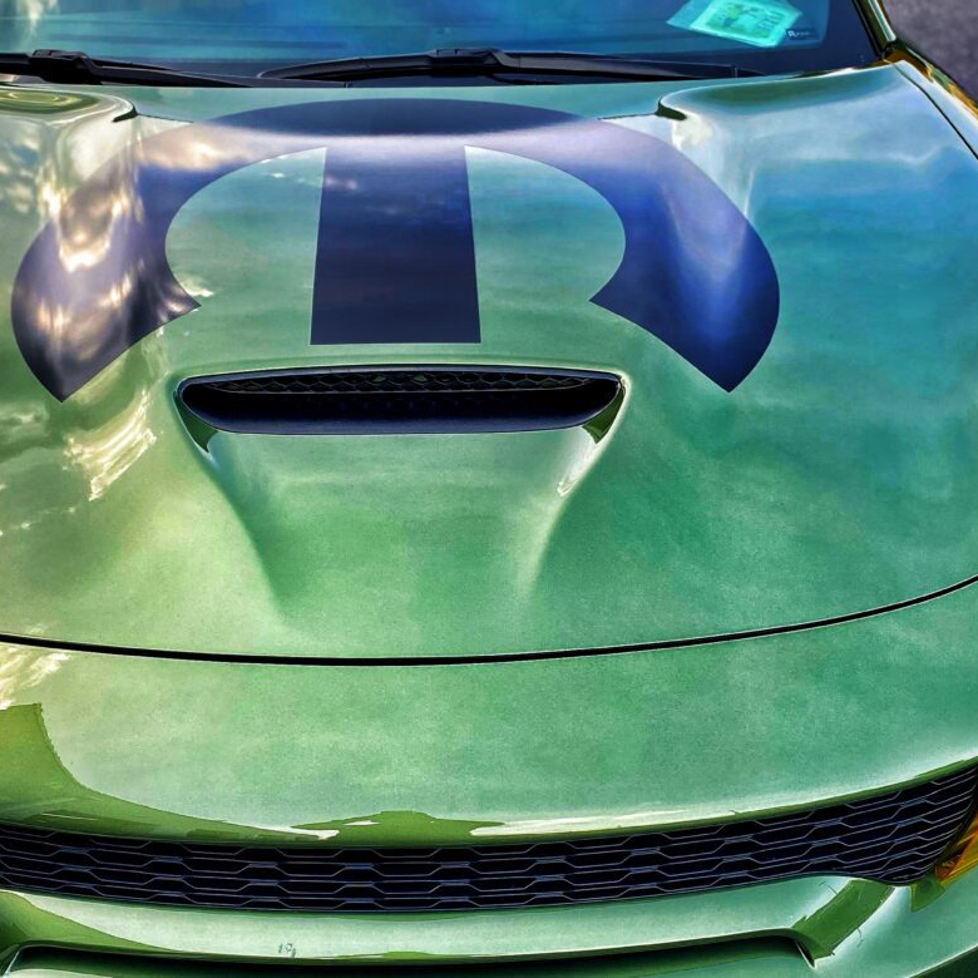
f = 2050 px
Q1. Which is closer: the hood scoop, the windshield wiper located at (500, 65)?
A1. The hood scoop

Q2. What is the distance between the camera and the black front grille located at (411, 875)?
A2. Approximately 6.3 ft

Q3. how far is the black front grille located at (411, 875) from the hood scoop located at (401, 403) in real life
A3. Approximately 1.8 ft

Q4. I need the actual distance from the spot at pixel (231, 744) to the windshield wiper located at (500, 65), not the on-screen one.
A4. Approximately 3.9 ft

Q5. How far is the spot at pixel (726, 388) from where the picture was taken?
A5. Approximately 7.3 ft

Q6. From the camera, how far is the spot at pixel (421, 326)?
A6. Approximately 7.5 ft

